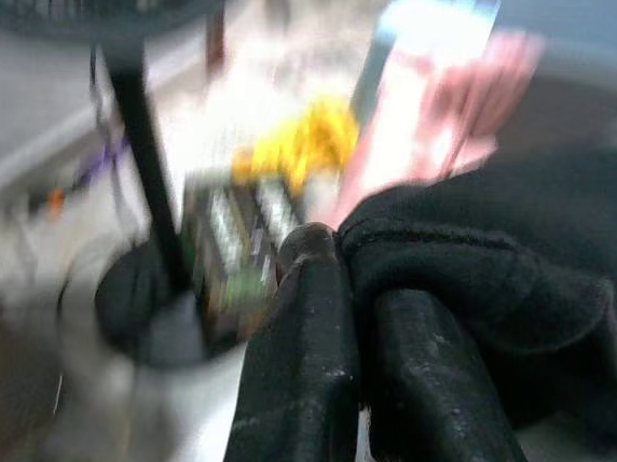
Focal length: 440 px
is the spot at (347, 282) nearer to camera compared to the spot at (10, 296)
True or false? True.
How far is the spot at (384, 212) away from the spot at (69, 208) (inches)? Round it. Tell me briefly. Straight-line distance, the spot at (384, 212) to the spot at (69, 208): 37 in.
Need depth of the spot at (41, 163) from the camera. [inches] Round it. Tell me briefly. The spot at (41, 163) is at a depth of 35 in.
